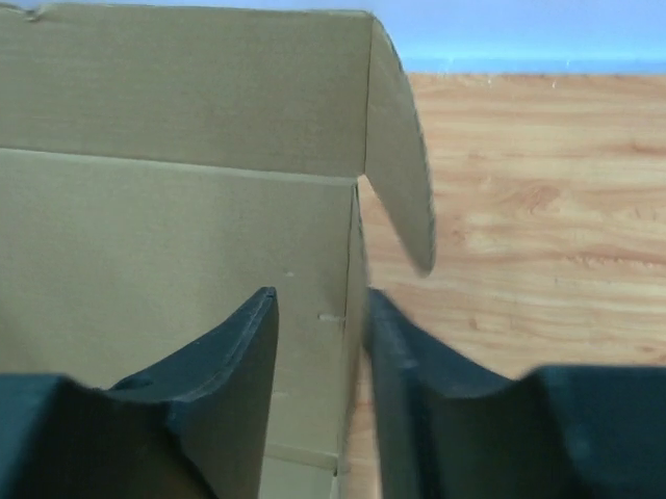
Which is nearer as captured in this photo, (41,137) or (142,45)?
(142,45)

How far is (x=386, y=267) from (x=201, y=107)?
259mm

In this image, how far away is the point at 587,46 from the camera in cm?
45.2

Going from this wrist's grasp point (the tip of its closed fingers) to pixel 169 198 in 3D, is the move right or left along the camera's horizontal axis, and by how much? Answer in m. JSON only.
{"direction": "left", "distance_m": 0.052}

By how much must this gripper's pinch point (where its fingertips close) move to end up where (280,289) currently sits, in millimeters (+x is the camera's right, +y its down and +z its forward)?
(-12, 0, 39)

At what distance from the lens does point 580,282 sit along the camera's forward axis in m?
0.358

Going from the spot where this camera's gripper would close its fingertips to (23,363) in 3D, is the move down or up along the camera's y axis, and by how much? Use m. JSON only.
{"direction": "down", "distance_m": 0.054}

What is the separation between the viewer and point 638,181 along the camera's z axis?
1.283 feet

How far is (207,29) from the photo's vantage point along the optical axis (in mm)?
122

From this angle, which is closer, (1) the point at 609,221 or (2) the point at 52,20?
(2) the point at 52,20

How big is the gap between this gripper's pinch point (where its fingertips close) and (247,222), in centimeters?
4.0

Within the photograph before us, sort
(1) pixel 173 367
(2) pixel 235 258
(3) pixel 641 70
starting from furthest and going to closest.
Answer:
1. (3) pixel 641 70
2. (2) pixel 235 258
3. (1) pixel 173 367

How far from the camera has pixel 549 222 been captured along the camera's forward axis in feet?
1.251

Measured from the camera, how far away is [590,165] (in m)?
0.401

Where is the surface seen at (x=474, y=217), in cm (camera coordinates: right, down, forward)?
(12.1, -2.7, 38.8)

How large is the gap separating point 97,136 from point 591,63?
0.479 meters

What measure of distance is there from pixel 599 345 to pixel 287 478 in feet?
0.813

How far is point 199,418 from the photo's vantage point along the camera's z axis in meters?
0.060

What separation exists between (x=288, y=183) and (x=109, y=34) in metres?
0.070

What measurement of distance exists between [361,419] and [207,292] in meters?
0.185

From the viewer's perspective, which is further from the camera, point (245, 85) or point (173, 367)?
point (245, 85)

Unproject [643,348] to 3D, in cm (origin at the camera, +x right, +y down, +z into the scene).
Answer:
(23.0, 7.4, 33.5)

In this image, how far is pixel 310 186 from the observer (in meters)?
0.154

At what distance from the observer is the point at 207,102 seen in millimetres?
138

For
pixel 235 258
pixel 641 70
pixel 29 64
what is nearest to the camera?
pixel 29 64

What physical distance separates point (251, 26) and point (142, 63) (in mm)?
40

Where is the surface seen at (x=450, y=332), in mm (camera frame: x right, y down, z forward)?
(91, 64, 350)
